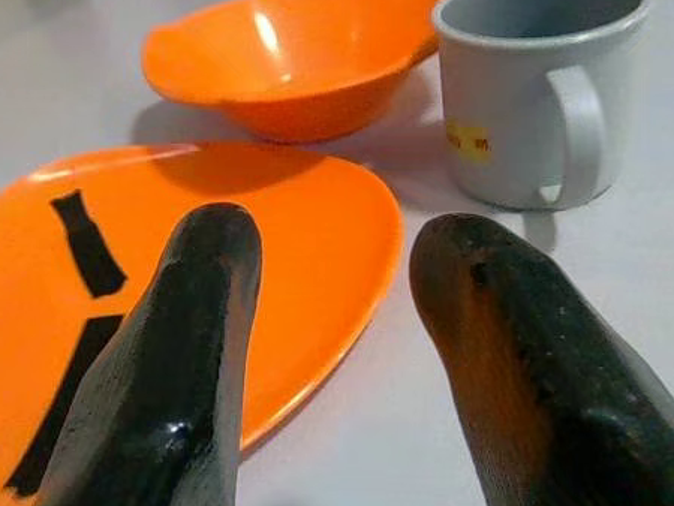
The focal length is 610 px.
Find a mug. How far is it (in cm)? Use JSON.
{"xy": [538, 104], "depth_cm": 22.3}
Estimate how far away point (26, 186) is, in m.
0.340
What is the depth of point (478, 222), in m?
0.090
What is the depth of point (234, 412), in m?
0.074
